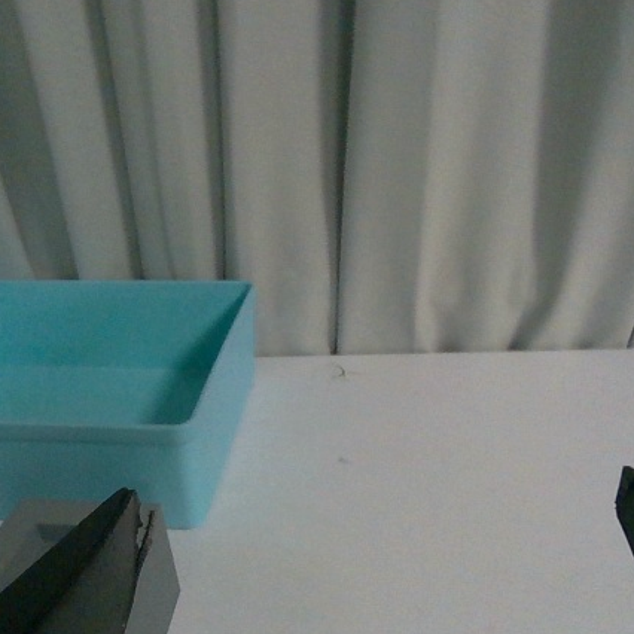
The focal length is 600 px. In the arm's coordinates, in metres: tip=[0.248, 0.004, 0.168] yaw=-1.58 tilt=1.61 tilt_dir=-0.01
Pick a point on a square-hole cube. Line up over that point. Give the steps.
Square-hole cube: at (157, 602)
Where the gripper would land: below the picture
Error right in the picture ~ -0.107 m
Error up in the picture ~ 0.168 m
Picture right, in the arm's axes = (cos(yaw), sin(yaw)) = (cos(-1.58), sin(-1.58)) = (-0.009, -1.000)
Picture up, in the arm's axes = (-sin(yaw), cos(yaw)) = (1.000, -0.009)
Move = error right * picture right + error up * picture up = -0.107 * (-0.009, -1.000) + 0.168 * (1.000, -0.009) = (0.169, 0.105) m
New position = tip + move = (0.248, 0.004) + (0.169, 0.105) = (0.417, 0.109) m
Distance to move = sqrt(0.169**2 + 0.105**2) = 0.199 m
Already lined up (within 0.02 m)? 0.199 >= 0.02, so no
